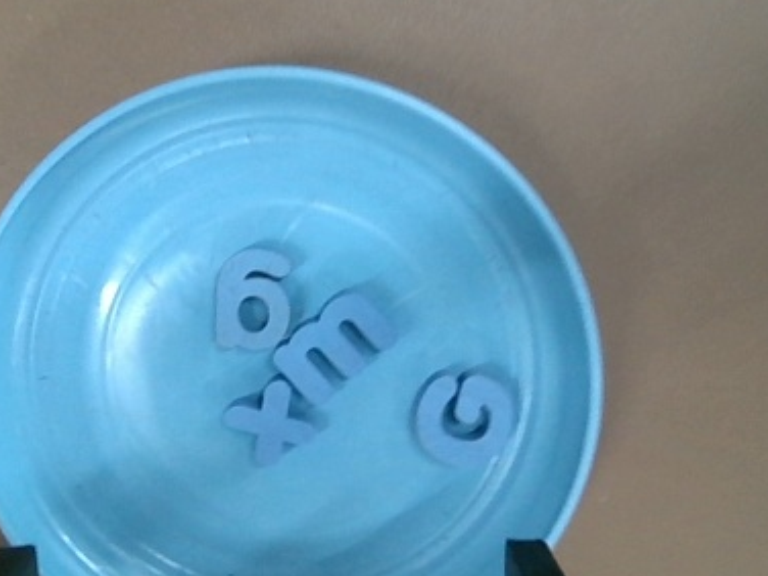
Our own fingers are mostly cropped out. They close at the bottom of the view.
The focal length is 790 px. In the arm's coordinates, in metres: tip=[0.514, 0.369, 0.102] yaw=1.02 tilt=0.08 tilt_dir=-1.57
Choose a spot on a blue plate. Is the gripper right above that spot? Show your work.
Blue plate: pixel (272, 458)
Spot straight below the gripper: (309, 406)
Gap right in the picture ≈ -0.012 m
Gap up in the picture ≈ -0.018 m
Picture right, in the arm's axes = (cos(yaw), sin(yaw)) = (cos(1.02), sin(1.02)) = (0.523, 0.852)
Picture up, in the arm's axes = (-sin(yaw), cos(yaw)) = (-0.852, 0.523)
Move = gap right × picture right + gap up × picture up = -0.012 × (0.523, 0.852) + (-0.018) × (-0.852, 0.523) = (0.009, -0.020) m
Goal = tip + move = (0.514, 0.369) + (0.009, -0.020) = (0.523, 0.349) m
Length of the move = √(0.009² + (-0.020)²) = 0.022 m
Lined up (within 0.02 m)? 0.022 ≥ 0.02, so no
